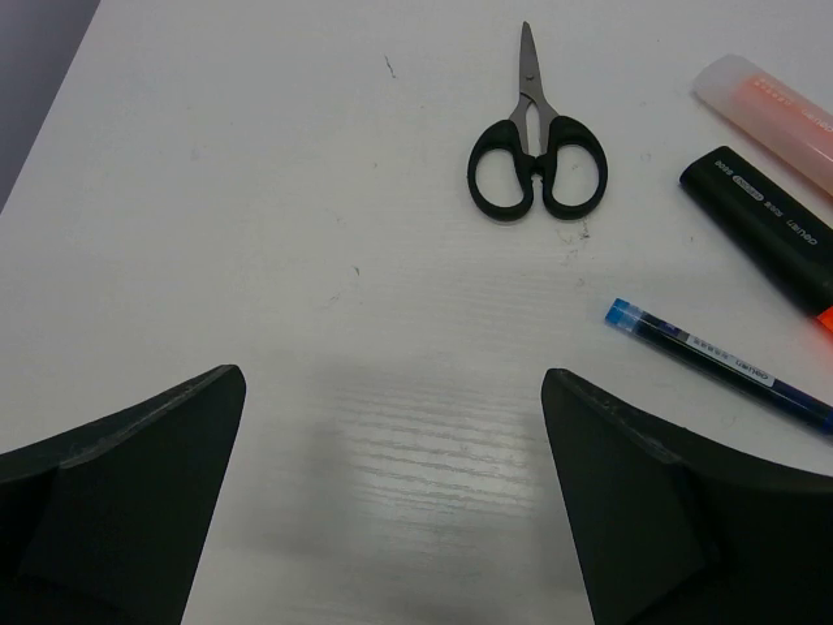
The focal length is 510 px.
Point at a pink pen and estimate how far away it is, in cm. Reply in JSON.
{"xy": [794, 126], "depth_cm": 20.0}
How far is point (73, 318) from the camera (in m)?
0.230
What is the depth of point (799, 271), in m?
0.178
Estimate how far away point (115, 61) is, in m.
0.295
